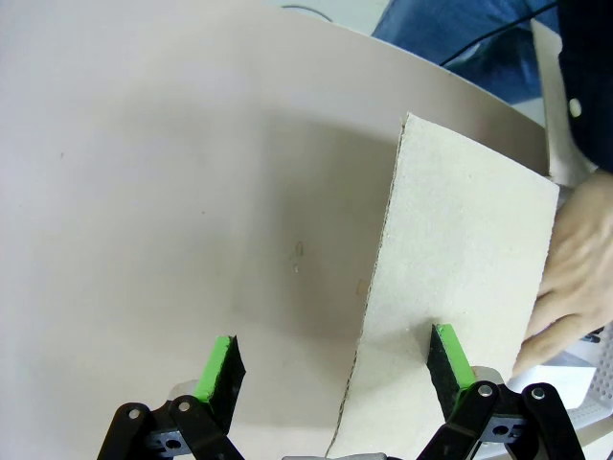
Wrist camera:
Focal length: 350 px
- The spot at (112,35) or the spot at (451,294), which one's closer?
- the spot at (451,294)
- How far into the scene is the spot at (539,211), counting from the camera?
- 0.144 metres
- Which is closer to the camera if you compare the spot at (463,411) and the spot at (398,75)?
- the spot at (463,411)
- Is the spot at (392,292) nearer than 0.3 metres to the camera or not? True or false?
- true
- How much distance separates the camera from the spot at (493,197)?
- 0.137 metres
